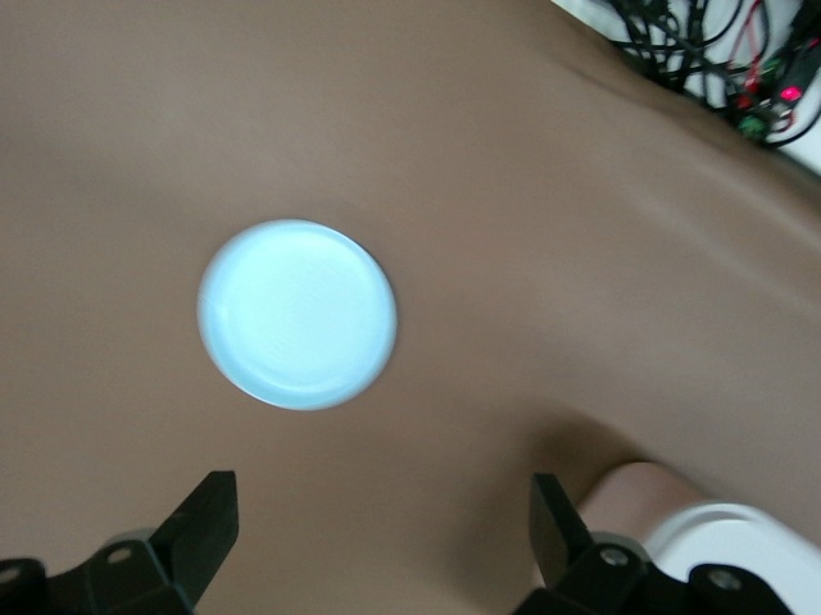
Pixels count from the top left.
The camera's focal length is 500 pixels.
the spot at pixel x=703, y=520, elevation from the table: 15 cm.
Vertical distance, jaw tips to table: 35 cm.
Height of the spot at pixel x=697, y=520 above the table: 15 cm.
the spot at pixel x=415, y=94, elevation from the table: 0 cm.
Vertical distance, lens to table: 50 cm.
